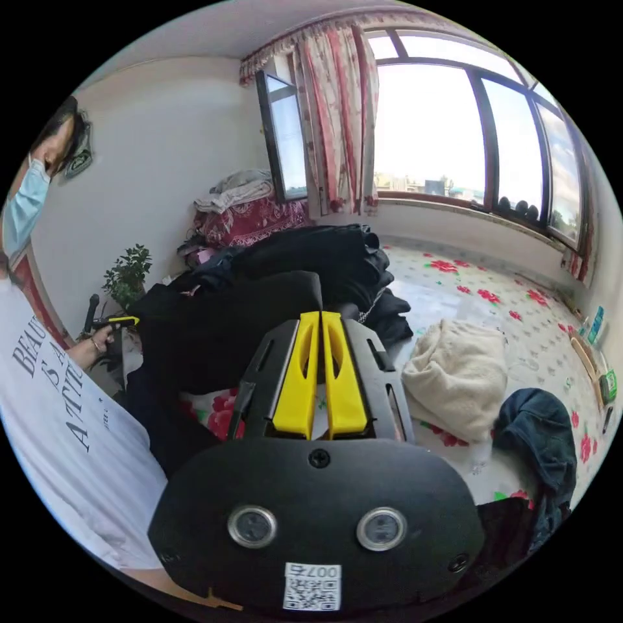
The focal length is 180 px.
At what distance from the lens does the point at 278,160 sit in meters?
1.32

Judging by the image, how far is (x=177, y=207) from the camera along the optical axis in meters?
1.31

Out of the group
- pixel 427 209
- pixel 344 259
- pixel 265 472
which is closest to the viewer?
pixel 265 472

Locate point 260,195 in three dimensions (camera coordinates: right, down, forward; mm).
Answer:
(-488, -1188, 1488)

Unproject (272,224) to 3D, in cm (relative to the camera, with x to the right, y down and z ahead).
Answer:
(-37.8, -92.9, 164.5)

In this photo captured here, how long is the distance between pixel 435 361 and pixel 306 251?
46.9 cm

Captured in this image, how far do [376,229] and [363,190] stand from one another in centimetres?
43.1

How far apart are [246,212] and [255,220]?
0.378 ft

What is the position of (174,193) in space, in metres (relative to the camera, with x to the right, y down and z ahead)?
(-1.335, -1.209, 1.220)

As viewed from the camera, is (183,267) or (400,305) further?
(183,267)

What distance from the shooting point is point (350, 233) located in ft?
1.46

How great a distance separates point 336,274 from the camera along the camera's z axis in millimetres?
472

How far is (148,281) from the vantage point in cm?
134.4

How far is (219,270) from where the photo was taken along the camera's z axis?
3.127 ft

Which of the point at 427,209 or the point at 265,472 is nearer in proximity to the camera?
the point at 265,472

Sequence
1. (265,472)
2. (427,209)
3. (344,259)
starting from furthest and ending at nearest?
1. (427,209)
2. (344,259)
3. (265,472)

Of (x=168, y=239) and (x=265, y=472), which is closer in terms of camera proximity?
(x=265, y=472)

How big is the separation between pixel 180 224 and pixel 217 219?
48.9 cm

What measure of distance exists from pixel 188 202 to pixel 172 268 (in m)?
0.71

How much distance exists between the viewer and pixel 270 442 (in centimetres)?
4.8

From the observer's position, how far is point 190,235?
1.51 m

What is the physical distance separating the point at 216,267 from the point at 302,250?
2.335 ft

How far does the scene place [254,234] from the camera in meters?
1.53
